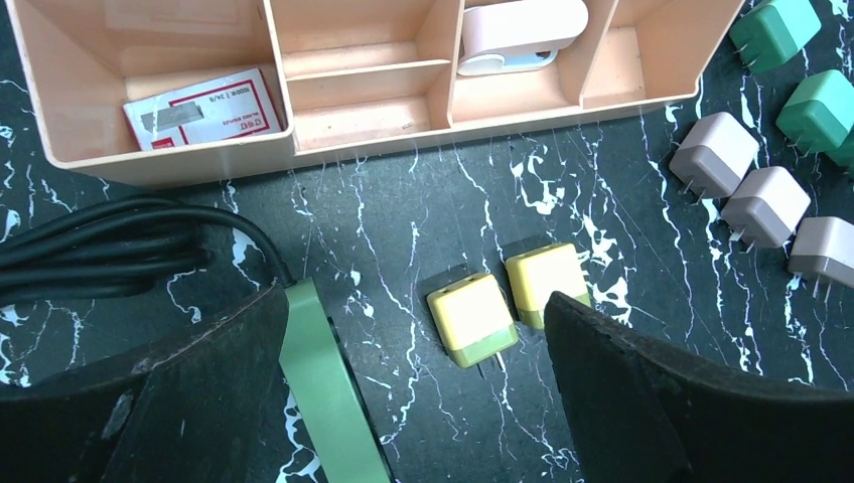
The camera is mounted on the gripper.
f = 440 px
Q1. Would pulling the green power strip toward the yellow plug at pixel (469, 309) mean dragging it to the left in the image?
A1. No

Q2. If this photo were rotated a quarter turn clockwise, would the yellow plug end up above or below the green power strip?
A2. Below

